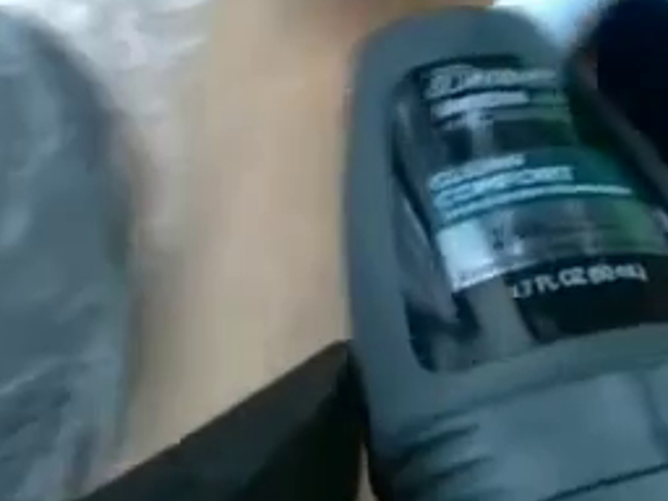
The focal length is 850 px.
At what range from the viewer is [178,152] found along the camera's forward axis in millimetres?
139

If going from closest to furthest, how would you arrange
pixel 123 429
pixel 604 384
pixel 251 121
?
pixel 604 384 → pixel 123 429 → pixel 251 121

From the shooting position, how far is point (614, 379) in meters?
0.075

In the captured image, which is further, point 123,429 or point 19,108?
point 19,108

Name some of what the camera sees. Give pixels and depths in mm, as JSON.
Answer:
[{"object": "dark oblong plastic mini bottle", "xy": [538, 251], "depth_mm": 85}]

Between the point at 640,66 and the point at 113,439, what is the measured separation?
0.091m

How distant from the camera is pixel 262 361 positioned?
121 mm

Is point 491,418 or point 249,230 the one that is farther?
point 249,230

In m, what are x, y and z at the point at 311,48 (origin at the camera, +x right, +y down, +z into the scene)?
(-0.003, -0.034, 0.145)

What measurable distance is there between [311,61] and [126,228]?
0.134ft

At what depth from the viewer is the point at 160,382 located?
0.122m

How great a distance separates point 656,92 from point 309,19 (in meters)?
0.061

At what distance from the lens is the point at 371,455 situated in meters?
0.089

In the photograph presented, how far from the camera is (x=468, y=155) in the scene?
95 mm

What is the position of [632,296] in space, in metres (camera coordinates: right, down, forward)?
(0.030, 0.005, 0.080)

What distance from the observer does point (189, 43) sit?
0.488 ft

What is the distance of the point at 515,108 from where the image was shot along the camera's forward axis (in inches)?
3.83
